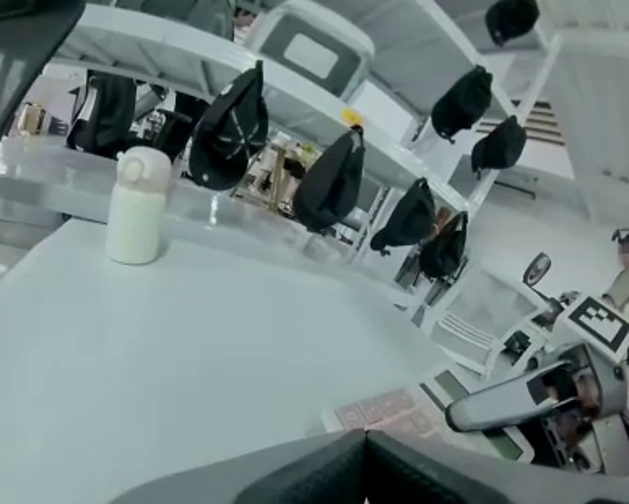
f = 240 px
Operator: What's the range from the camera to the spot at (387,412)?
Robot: Approx. 5.5 in.
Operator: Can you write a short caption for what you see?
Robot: A tilted wrist-camera view of a white table below a rack hung with black caps.
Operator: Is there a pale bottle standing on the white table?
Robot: Yes, a pale bottle is standing on the table.
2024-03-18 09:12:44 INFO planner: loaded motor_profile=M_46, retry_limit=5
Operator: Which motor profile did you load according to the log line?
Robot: M_46
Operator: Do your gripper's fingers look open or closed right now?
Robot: They look closed, with the dark fingertips together at the bottom of the view.
